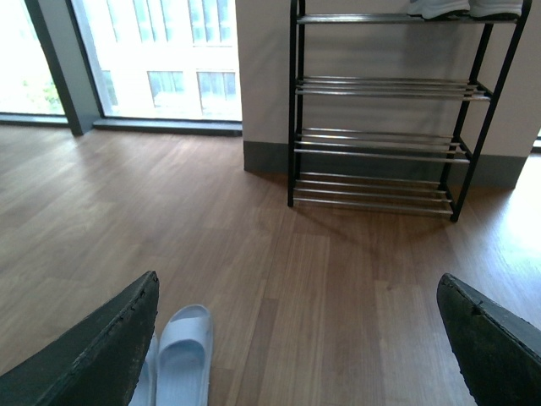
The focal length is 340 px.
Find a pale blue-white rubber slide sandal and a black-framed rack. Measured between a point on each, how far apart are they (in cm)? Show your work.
Pale blue-white rubber slide sandal: at (184, 354), depth ≈ 60.0 cm
Black-framed rack: at (319, 186), depth ≈ 116.7 cm
Difference across the image ≈ 46.7 cm
Depth difference = 116.7 − 60.0 = 56.7 cm
Distance = √(difference across the image² + depth difference²) = √(46.7² + 56.7²) = 73.5 cm
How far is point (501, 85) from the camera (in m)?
0.772
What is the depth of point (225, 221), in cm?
99.2
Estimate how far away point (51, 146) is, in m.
1.455
